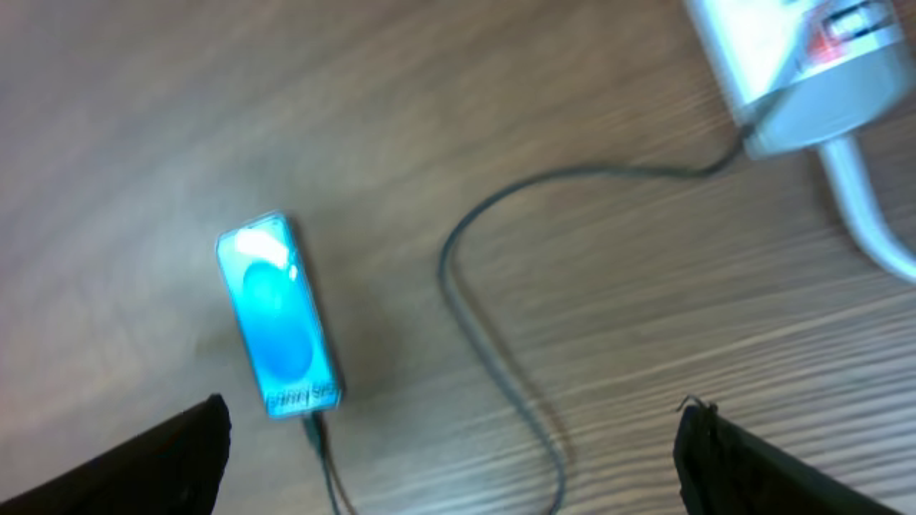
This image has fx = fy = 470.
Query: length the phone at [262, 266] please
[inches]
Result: 5.8 inches
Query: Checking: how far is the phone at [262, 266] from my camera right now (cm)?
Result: 34.8 centimeters
